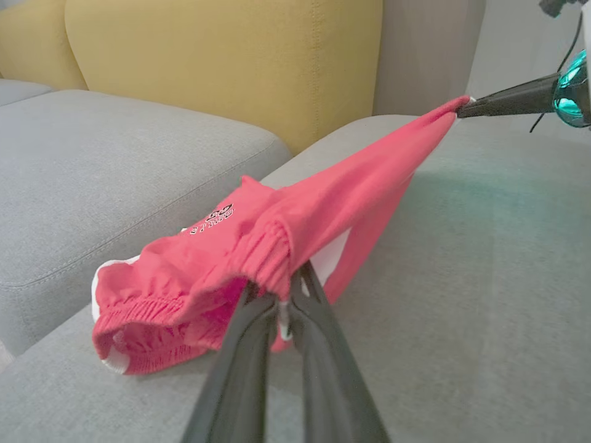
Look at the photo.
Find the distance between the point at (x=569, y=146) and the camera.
441 millimeters
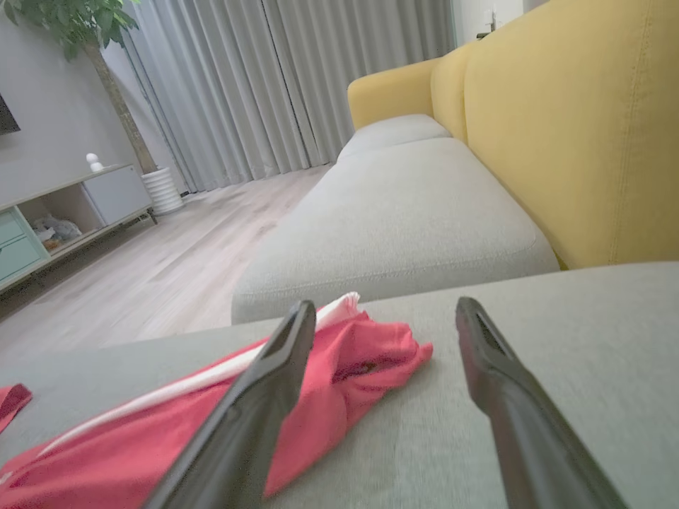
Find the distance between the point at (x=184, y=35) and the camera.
3353 millimeters
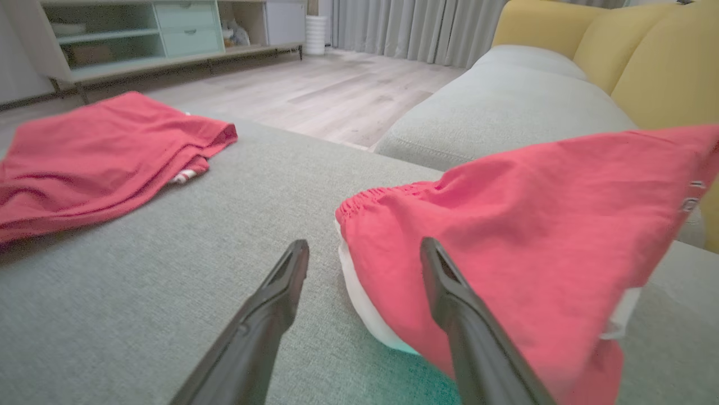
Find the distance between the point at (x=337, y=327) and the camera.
156 millimeters
